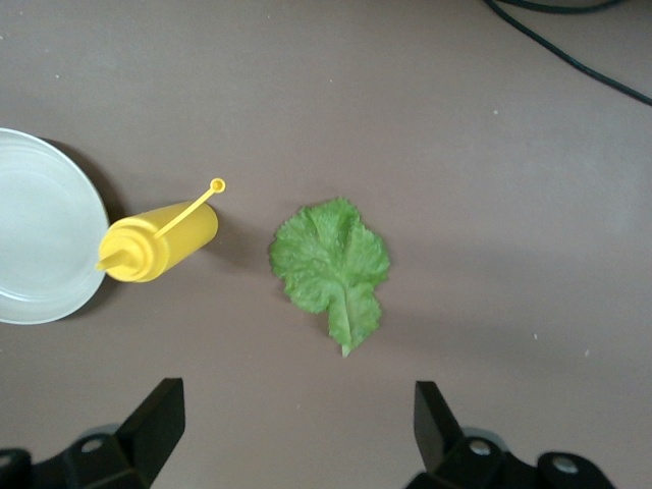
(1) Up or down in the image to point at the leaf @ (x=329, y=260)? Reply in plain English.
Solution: Up.
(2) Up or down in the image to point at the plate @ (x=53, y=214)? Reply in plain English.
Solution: Up.
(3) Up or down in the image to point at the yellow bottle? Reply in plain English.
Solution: Up.
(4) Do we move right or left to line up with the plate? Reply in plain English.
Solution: Left!
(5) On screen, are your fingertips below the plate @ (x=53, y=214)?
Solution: Yes.
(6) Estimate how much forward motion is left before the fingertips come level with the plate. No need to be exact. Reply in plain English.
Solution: About 10 inches, forward only.
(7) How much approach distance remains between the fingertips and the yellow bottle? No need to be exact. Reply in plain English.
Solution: Around 4 inches forward.
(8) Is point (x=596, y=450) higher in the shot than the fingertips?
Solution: No.
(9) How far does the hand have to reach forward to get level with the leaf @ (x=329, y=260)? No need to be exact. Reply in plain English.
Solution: The leaf @ (x=329, y=260) is 10 inches ahead.
